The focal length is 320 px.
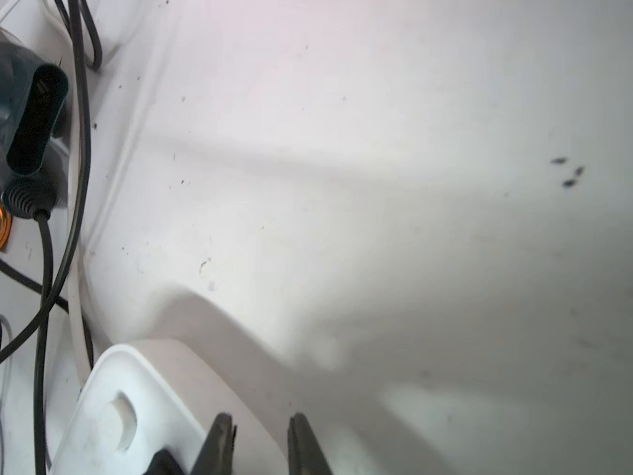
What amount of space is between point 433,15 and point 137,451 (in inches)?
6.86

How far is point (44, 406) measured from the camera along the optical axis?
17.2cm

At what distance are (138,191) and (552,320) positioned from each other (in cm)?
17.9

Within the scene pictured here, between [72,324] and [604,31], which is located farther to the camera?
[72,324]

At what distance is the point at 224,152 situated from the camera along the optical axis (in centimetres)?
14.2

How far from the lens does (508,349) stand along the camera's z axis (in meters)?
0.095

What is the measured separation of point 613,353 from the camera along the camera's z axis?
0.290 feet

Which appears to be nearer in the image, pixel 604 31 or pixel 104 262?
pixel 604 31

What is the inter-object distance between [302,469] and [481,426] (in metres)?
0.054

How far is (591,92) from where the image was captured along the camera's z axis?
0.099 metres

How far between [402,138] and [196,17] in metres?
0.135

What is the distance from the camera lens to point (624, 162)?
0.309 ft

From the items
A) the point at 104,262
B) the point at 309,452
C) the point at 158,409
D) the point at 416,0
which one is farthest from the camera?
the point at 104,262

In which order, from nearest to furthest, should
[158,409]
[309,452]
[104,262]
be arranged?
[309,452] < [158,409] < [104,262]

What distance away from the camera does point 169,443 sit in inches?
3.78

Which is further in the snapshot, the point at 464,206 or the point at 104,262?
the point at 104,262

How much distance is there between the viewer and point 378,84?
4.76 inches

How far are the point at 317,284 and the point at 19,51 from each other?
0.778 ft

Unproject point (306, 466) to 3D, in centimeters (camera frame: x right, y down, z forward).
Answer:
(-0.3, 4.9, 7.1)

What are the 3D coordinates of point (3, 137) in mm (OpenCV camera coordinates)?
(-197, -59, 169)

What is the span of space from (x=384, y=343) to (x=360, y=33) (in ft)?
0.347

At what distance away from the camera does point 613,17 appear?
0.330 ft

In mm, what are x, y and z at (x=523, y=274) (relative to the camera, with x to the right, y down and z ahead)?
(54, 10, 97)
